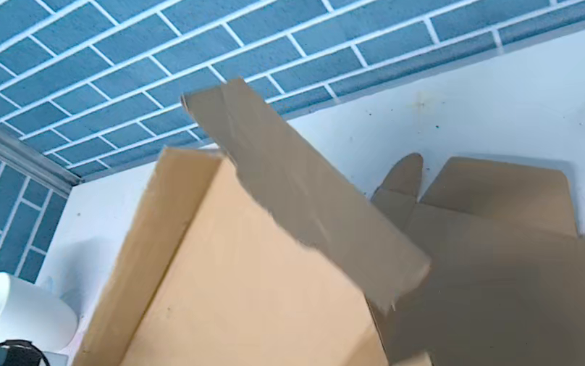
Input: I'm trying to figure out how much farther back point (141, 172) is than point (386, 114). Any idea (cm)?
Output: 25.1 centimetres
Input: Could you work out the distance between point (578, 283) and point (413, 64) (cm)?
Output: 33.1 centimetres
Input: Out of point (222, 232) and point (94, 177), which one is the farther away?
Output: point (94, 177)
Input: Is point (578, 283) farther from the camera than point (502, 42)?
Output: no
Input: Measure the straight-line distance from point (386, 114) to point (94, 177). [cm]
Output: 61.6 centimetres
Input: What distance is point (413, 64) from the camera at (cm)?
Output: 59.9 centimetres
